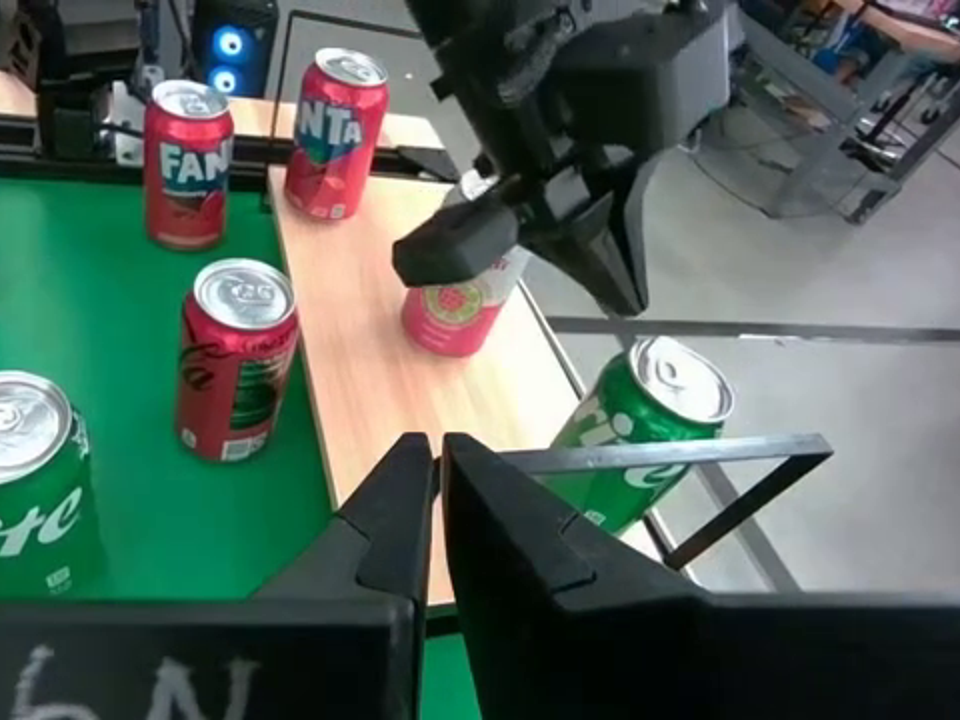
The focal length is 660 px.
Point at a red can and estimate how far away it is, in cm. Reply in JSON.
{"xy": [343, 101], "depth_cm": 46.3}
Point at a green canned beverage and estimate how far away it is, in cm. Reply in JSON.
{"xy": [1, 463], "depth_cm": 24.9}
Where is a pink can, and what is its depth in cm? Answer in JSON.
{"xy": [451, 311], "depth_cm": 42.8}
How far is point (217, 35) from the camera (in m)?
1.84
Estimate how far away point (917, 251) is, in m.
3.04
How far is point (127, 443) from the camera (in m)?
0.41
